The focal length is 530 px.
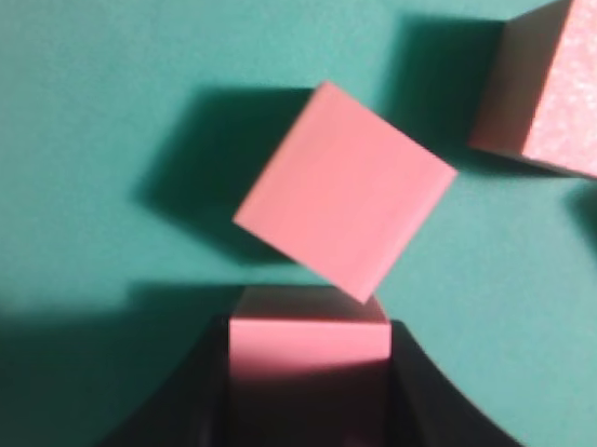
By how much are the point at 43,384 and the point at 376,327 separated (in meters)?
0.086

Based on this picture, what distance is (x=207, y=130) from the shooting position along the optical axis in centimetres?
12.5

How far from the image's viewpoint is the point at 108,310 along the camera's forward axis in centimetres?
13.1

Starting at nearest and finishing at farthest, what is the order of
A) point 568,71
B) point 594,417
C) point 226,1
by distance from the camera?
1. point 568,71
2. point 226,1
3. point 594,417

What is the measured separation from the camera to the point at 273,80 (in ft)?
0.406

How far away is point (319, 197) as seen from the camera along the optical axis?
98mm

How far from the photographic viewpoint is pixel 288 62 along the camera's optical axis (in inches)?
4.85

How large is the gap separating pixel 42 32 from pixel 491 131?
0.337 ft

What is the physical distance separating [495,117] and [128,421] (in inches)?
3.61

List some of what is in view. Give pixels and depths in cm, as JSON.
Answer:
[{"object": "gripped cube", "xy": [309, 378], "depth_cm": 10.0}]

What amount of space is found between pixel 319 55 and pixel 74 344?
0.092 meters

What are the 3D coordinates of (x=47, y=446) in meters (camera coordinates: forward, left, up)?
(0.136, 0.062, -0.055)

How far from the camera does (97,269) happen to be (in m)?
0.130

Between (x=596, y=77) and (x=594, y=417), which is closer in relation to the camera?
(x=596, y=77)

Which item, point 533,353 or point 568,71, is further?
point 533,353

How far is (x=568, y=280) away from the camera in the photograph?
13.4 centimetres

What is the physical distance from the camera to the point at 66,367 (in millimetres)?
133

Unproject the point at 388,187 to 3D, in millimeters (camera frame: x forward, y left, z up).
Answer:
(97, -17, 7)
